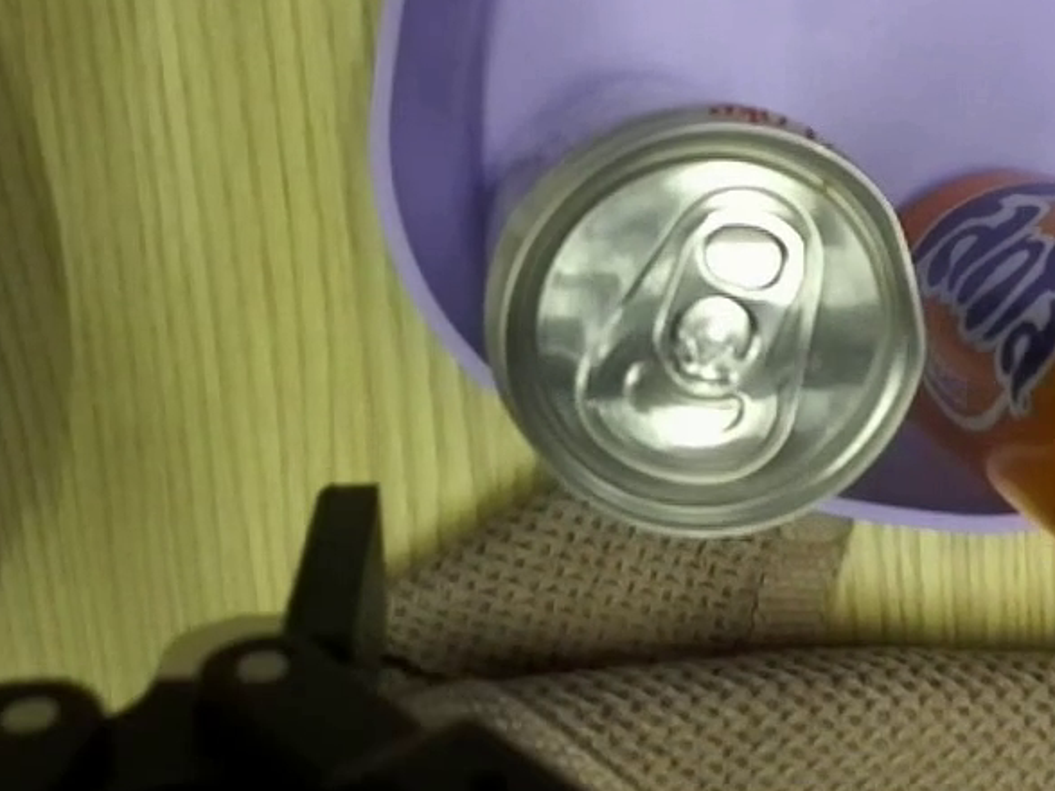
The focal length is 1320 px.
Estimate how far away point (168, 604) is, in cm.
28.8
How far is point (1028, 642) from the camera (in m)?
0.295
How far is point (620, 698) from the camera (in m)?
0.269
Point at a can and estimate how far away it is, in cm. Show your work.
Pixel: (705, 335)
Edge pixels: (503, 396), (904, 246)
Span in the image = √((904 - 503)² + (396 - 246)²) = 428 px
True span ≈ 5.6 cm
Depth = focal length × true span / span in the image = 1320 × 5.6 / 428 = 17.3 cm
